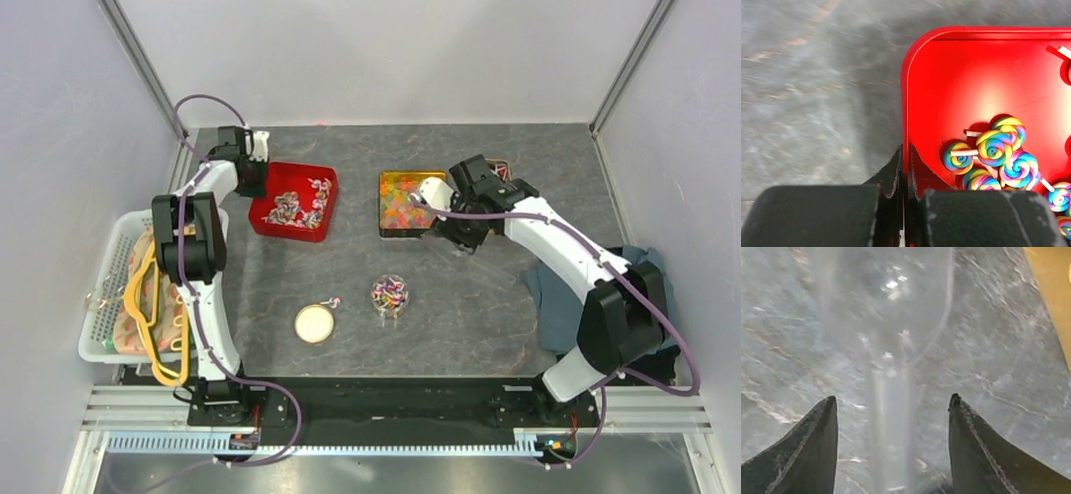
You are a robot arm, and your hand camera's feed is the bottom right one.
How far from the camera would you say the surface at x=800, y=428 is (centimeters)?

roughly 12.1 cm

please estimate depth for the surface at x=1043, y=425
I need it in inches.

roughly 12.5 in

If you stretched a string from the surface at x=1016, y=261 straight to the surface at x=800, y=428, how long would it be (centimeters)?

roughly 17.8 cm

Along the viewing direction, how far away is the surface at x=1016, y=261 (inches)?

roughly 10.2 in

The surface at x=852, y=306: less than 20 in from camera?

yes

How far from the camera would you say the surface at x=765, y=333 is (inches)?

roughly 9.7 in

